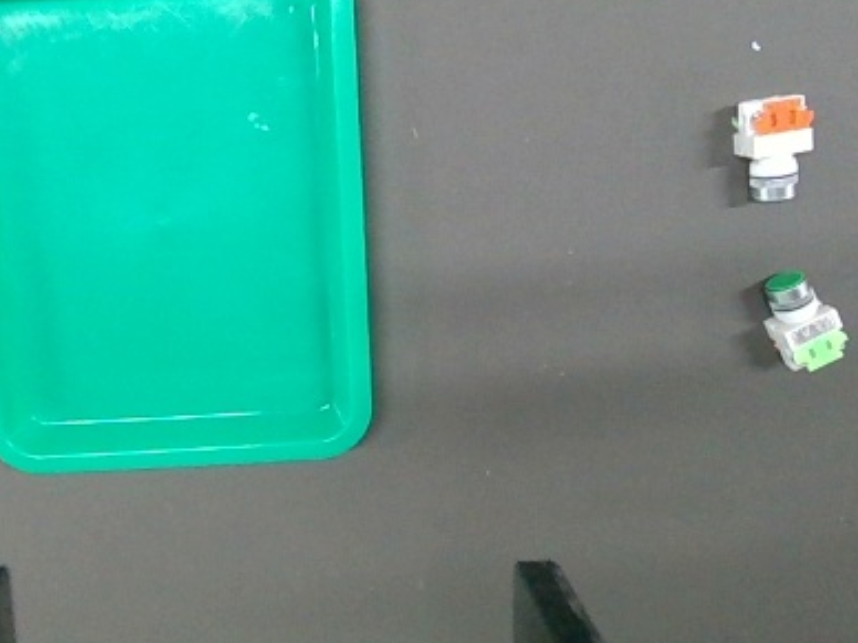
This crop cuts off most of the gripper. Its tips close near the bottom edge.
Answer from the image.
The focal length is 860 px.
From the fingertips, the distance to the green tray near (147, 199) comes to 43.2 cm.
